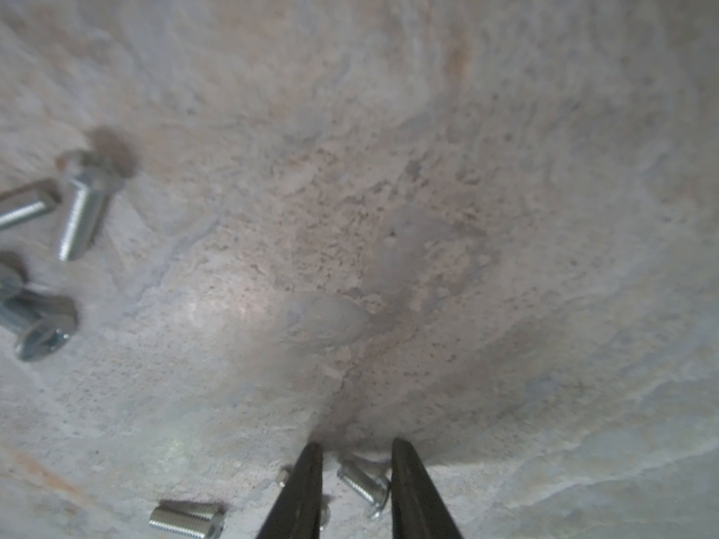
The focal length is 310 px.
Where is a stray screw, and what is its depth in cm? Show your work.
Location: (367, 486)
Endpoints: (348, 461), (384, 505)
Apparent size = sqrt((384 - 348)**2 + (505 - 461)**2) = 57 px
True size ~ 1.9 cm
Distance = focal length * true size / apparent size = 310 * 1.9 / 57 = 10.3 cm
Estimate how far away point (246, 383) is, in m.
0.085
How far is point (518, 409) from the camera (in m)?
0.088
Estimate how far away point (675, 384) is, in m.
0.084
